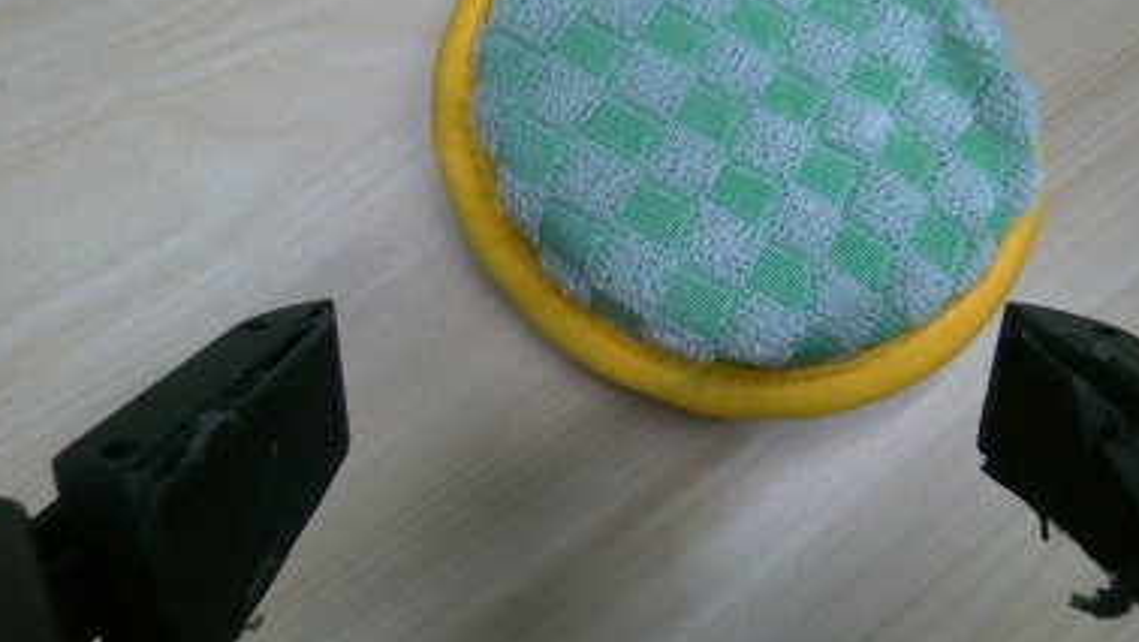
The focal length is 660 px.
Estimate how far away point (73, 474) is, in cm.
5.5
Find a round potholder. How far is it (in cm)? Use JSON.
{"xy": [736, 116], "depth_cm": 11.8}
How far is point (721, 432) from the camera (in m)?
0.136
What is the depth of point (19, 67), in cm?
13.2
